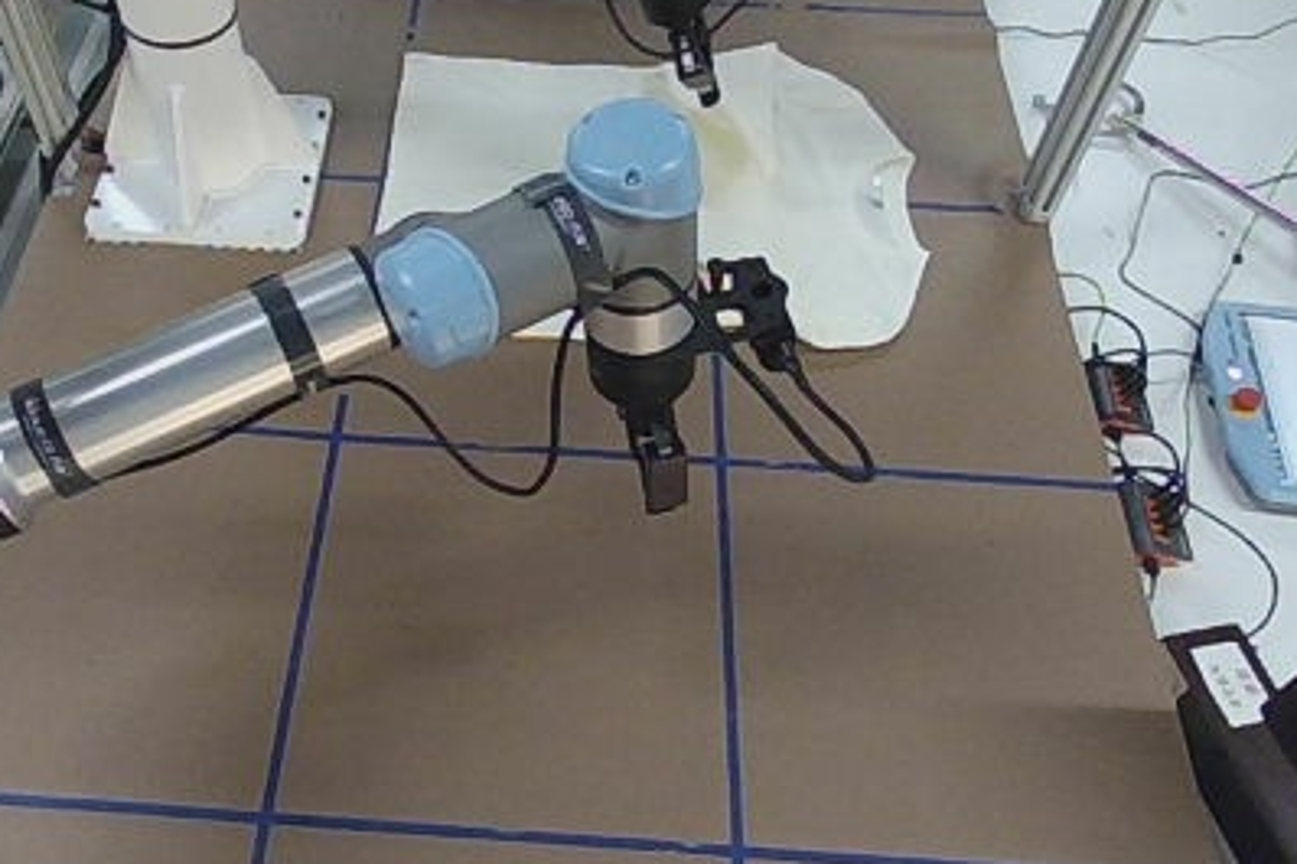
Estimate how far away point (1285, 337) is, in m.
1.460
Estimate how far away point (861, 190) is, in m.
1.469
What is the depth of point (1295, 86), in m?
1.760
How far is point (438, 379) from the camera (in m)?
1.300
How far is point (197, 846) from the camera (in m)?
1.008
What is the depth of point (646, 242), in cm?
68.1
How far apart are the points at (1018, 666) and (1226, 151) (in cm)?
100.3
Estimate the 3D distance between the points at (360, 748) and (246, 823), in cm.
11.4
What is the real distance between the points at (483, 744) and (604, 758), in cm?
10.6
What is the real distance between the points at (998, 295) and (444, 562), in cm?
71.8
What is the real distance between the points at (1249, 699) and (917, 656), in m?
0.310
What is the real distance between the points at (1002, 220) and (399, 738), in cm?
95.3
